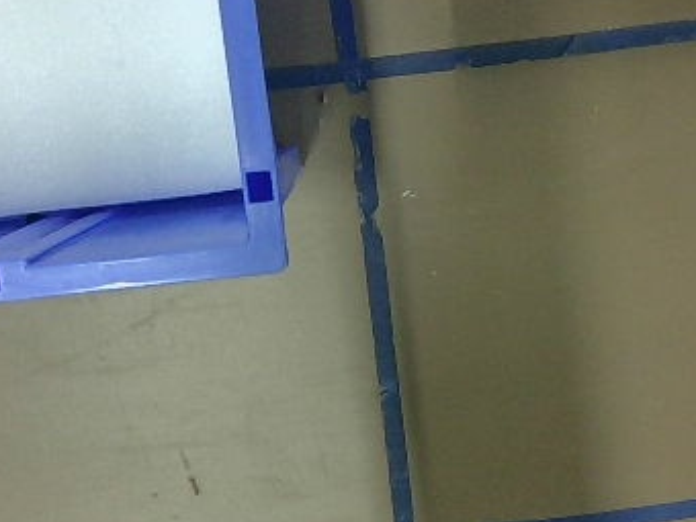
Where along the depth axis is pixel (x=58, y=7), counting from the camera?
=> About 16.2 inches
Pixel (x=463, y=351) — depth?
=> About 18.3 inches
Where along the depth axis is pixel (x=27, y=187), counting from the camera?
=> About 16.7 inches
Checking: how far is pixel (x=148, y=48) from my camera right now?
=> About 16.3 inches
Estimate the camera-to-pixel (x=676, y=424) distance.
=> About 18.6 inches
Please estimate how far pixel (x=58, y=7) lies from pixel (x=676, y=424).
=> About 13.9 inches
